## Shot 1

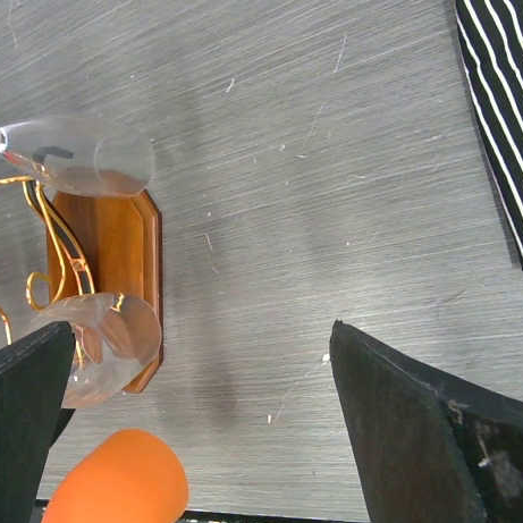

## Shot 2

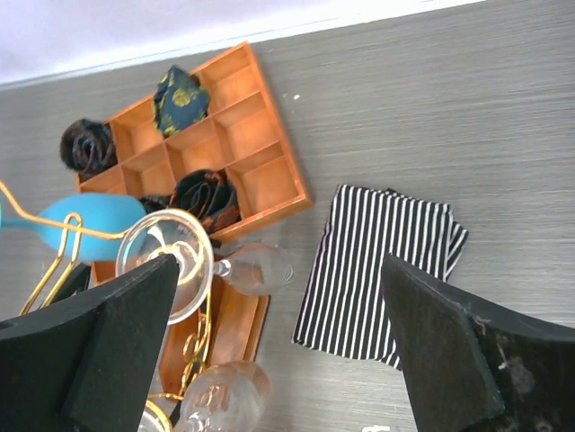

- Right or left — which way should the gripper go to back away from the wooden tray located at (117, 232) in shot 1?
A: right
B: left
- A: right
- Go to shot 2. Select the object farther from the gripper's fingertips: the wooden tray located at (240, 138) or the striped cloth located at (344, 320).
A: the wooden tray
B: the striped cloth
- A: the wooden tray
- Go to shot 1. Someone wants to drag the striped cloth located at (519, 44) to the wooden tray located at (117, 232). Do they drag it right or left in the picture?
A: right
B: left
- B: left
